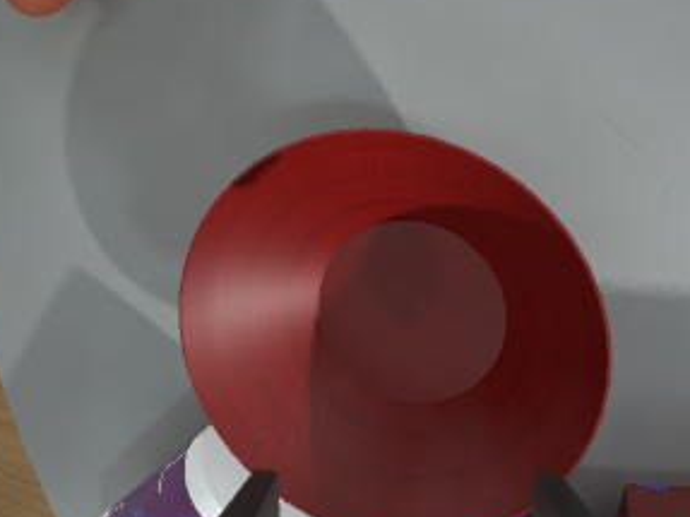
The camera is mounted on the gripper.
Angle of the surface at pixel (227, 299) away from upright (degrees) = 35
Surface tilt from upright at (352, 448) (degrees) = 37
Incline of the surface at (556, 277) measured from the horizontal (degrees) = 55
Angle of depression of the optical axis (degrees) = 65
